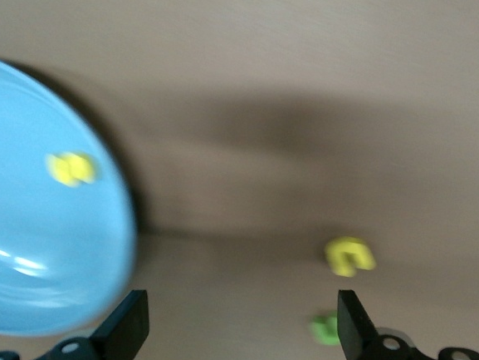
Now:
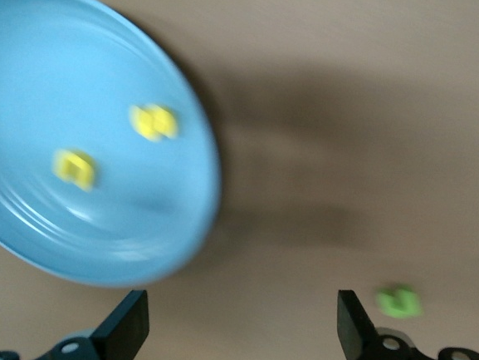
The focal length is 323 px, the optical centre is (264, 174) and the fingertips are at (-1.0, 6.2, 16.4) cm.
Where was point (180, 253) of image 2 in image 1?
[104, 296]
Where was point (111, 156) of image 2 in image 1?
[33, 204]
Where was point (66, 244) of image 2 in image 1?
[3, 298]
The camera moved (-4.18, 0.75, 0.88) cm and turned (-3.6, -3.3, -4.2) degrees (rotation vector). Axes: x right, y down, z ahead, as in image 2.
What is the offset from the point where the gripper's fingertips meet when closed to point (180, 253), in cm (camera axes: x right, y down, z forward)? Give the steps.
In image 1: (104, 296)
Lens distortion: small
Corrected for the turn = (104, 296) rotated by (3.6, 3.3, 4.2) degrees = (122, 260)
Shift in x = 122 − 180 = -58 px
Pixels from centre = 122 − 264 = -142 px
Depth = (focal length × move right − pixels from centre × move ahead) / shift = (323 × (-4.18) − (-142) × 0.88) / (-58) = (-1350.14 − (-124.96)) / (-58) = -1225.18 / (-58) = 21.1 cm
Right of the camera = (x − centre x) × depth / focal length = (180 − 264) × 21.1 / 323 = -5.5 cm
Down from the camera = (y − centre y) × depth / focal length = (253 − 174) × 21.1 / 323 = 5.2 cm
Offset = (right, down, depth) − fingertips = (-5.5, 5.2, 21.1) − (-1.0, 6.2, 16.4) = (-4.5, -1.0, 4.7) cm
Would the fingertips close on that exact spot? no
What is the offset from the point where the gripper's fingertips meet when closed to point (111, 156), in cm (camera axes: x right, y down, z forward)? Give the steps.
In image 1: (33, 204)
Lens distortion: small
Corrected for the turn = (33, 204) rotated by (3.6, 3.3, 4.2) degrees = (60, 167)
Shift in x = 60 − 111 = -51 px
Pixels from centre = 60 − 264 = -204 px
Depth = (focal length × move right − pixels from centre × move ahead) / shift = (323 × (-4.18) − (-204) × 0.88) / (-51) = (-1350.14 − (-179.52)) / (-51) = -1170.62 / (-51) = 23.0 cm
Right of the camera = (x − centre x) × depth / focal length = (111 − 264) × 23.0 / 323 = -10.9 cm
Down from the camera = (y − centre y) × depth / focal length = (156 − 174) × 23.0 / 323 = -1.3 cm
Offset = (right, down, depth) − fingertips = (-10.9, -1.3, 23.0) − (-1.0, 6.2, 16.4) = (-9.9, -7.5, 6.6) cm
Would the fingertips close on that exact spot? no
